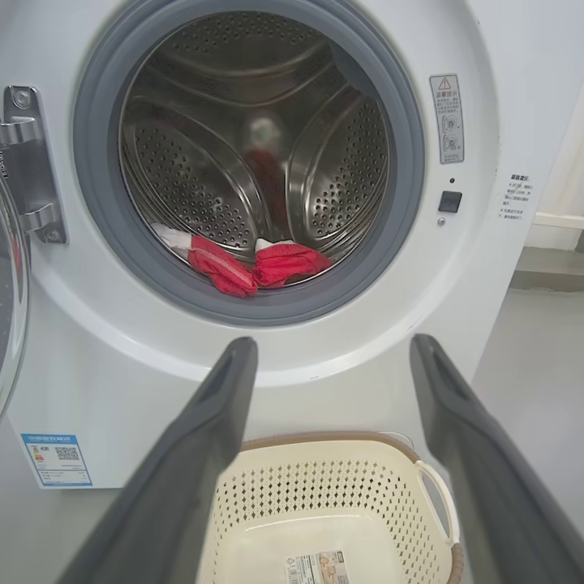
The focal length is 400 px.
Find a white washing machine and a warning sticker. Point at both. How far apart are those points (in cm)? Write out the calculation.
White washing machine: pixel (337, 124), depth ≈ 62.4 cm
Warning sticker: pixel (441, 82), depth ≈ 35.5 cm
Offset in the image plane ≈ 11.3 cm
Depth offset = 62.4 − 35.5 = 26.9 cm
Straight-line distance = √(offset in the image plane² + depth offset²) = √(11.3² + 26.9²) = 29.2 cm
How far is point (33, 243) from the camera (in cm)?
37.7
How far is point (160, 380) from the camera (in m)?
0.452
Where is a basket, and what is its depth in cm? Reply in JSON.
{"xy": [322, 516], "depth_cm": 55.0}
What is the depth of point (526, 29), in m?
0.328
